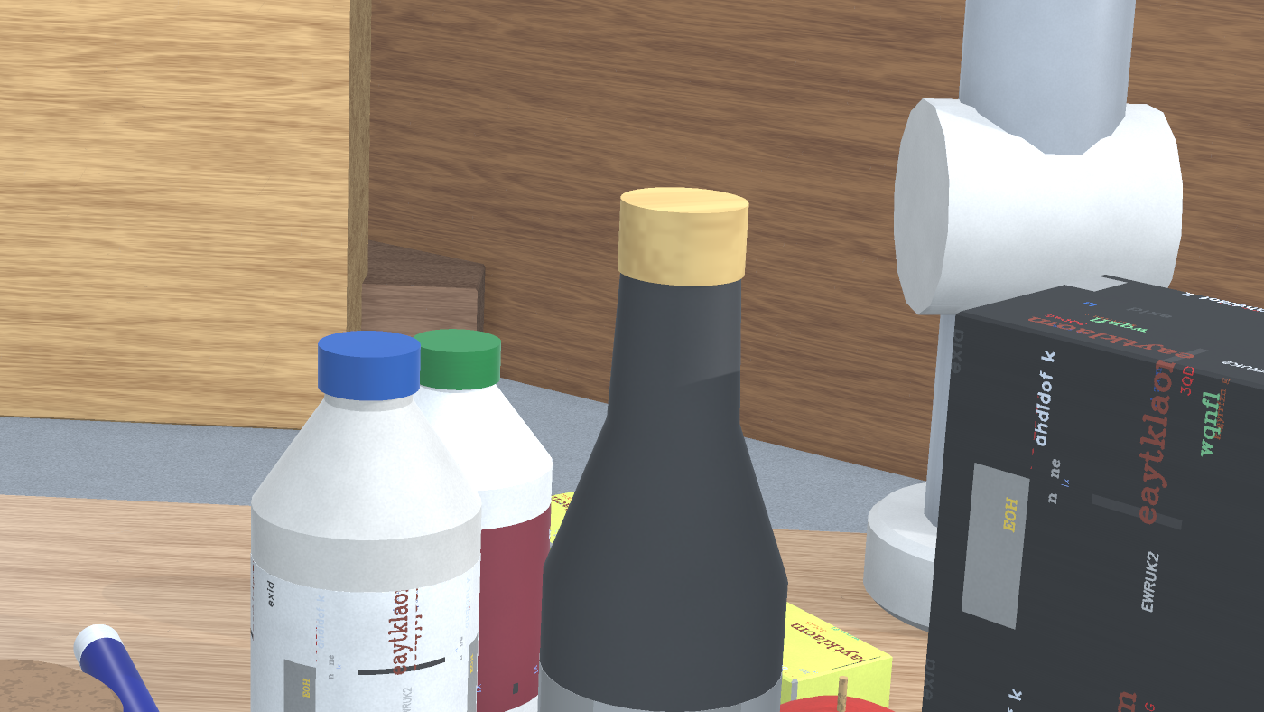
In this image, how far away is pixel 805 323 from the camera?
3701 mm

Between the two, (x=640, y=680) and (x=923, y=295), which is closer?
(x=640, y=680)

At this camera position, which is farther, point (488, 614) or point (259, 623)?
point (488, 614)

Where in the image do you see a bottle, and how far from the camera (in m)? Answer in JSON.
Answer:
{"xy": [366, 549], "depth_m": 0.639}

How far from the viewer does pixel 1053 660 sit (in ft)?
1.63

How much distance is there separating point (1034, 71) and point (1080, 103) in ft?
0.07

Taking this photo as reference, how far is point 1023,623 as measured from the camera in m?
0.50

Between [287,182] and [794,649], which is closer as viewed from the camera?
[794,649]

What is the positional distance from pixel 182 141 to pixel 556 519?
9.330ft

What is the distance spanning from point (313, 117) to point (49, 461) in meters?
0.69

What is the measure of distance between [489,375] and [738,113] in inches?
117.51

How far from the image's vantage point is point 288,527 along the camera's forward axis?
644 mm

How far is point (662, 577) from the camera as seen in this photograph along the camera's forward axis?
520 millimetres

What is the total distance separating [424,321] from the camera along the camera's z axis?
3.90m

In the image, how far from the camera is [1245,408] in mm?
454

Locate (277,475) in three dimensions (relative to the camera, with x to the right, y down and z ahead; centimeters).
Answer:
(-10.4, 3.5, 65.8)

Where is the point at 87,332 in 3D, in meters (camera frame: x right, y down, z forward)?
(-0.898, -0.039, 3.694)

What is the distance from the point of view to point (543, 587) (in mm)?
543
